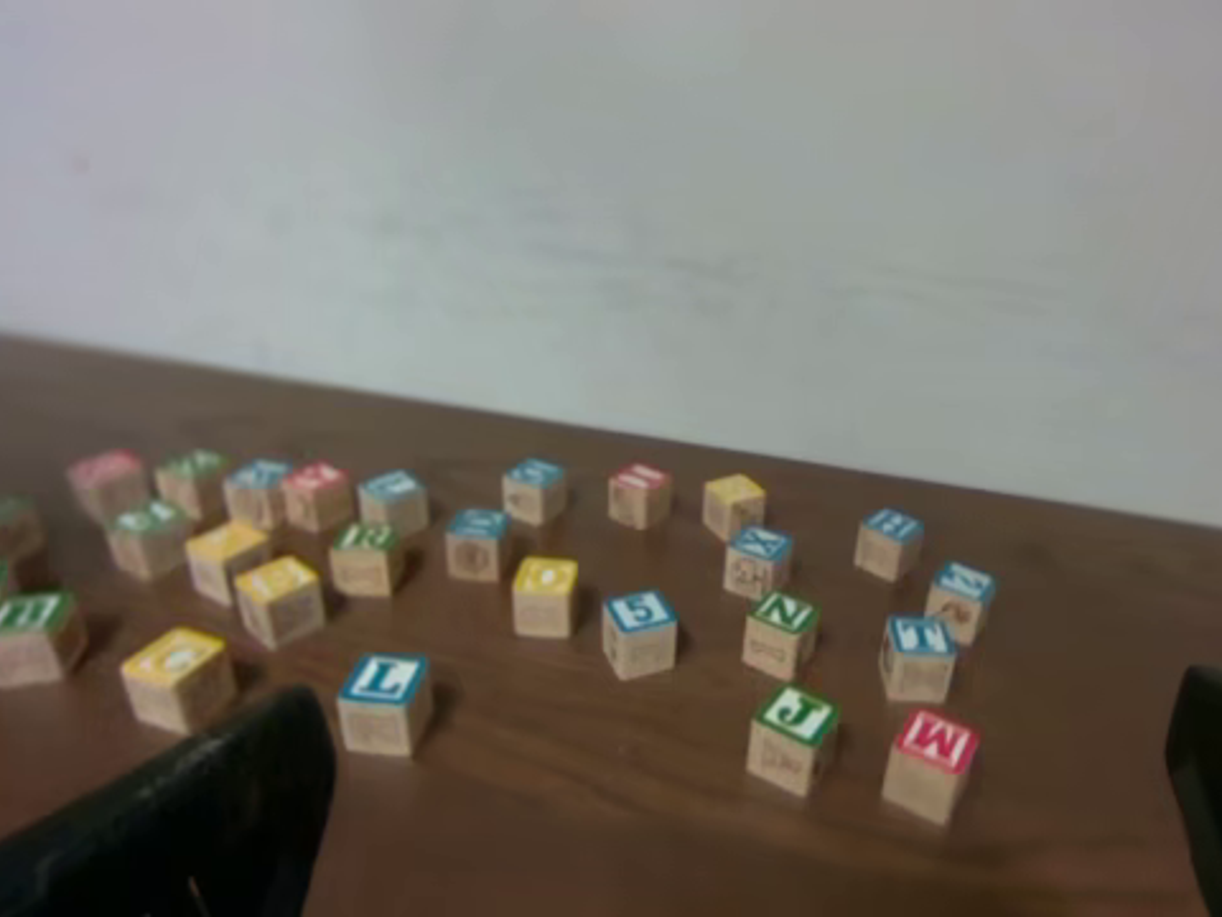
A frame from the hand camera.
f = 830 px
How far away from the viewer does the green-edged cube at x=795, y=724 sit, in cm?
35.8 cm.
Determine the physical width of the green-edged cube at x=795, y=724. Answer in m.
0.036 m.
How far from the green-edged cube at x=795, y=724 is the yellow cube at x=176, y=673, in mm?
271 mm.
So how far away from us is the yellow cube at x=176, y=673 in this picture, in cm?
35.7 cm.
